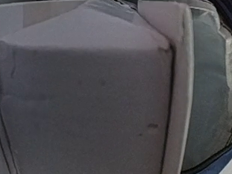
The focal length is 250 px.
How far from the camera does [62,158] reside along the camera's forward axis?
64mm

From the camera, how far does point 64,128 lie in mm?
61

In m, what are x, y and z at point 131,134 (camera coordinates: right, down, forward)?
(0.004, 0.011, 0.061)

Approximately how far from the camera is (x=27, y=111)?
0.06 metres

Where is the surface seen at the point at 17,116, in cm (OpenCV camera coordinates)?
(-2.5, 0.8, 6.1)

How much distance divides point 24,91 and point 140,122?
1.13 inches

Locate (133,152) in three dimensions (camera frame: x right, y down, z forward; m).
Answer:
(0.005, 0.017, 0.063)

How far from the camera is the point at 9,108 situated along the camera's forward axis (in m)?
0.06

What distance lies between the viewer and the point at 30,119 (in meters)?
0.06

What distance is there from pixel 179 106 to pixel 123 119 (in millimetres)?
14

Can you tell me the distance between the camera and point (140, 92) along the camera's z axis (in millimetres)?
58

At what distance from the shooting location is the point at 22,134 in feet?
0.20

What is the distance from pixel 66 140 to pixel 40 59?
21 mm

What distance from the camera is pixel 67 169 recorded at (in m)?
0.07

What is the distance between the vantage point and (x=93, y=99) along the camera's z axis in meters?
0.06
